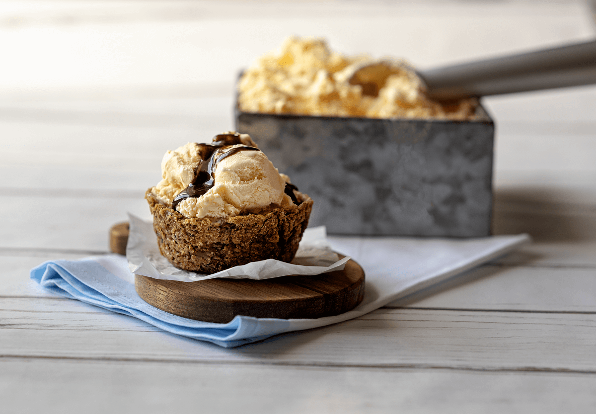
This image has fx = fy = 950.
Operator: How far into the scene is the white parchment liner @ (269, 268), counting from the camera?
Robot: That's 17.4 inches.
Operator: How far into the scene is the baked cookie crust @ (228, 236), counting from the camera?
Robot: That's 17.5 inches.
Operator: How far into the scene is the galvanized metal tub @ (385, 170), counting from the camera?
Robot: That's 22.5 inches.
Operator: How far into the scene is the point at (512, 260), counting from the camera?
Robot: That's 21.6 inches.
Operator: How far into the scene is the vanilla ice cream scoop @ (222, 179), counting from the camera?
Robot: That's 17.5 inches.
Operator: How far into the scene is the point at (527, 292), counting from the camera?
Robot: That's 19.5 inches.
